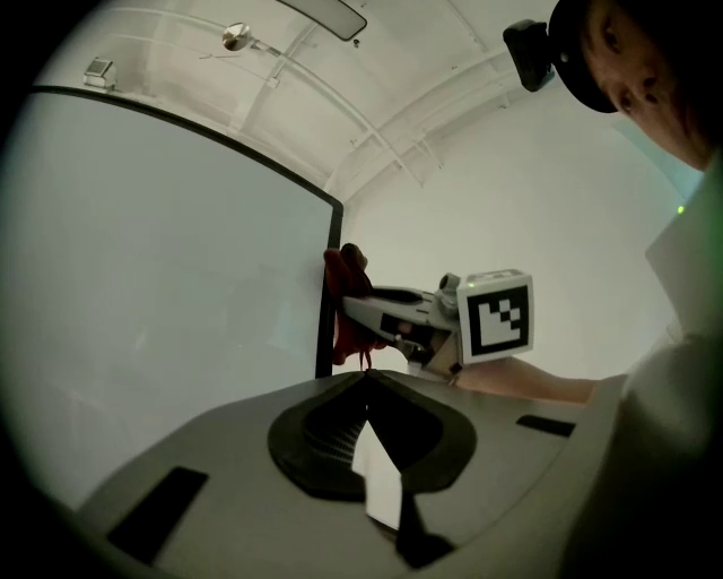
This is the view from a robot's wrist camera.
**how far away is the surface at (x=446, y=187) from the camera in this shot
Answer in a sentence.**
The depth at the surface at (x=446, y=187) is 1.31 metres.

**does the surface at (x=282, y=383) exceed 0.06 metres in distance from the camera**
Yes.

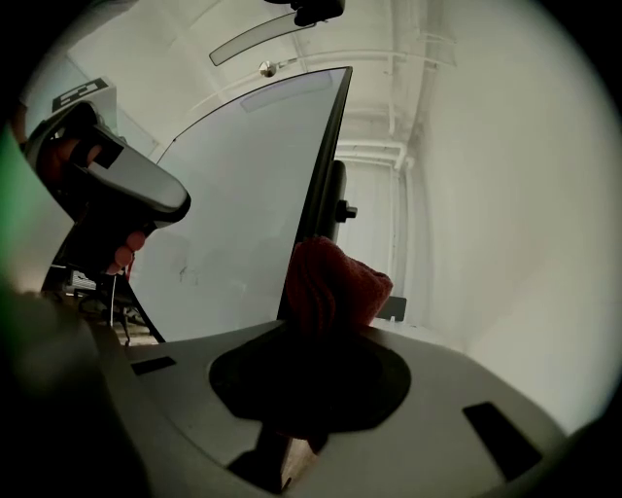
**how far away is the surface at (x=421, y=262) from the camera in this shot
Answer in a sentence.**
The depth at the surface at (x=421, y=262) is 1.41 metres.

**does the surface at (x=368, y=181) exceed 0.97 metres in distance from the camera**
Yes.

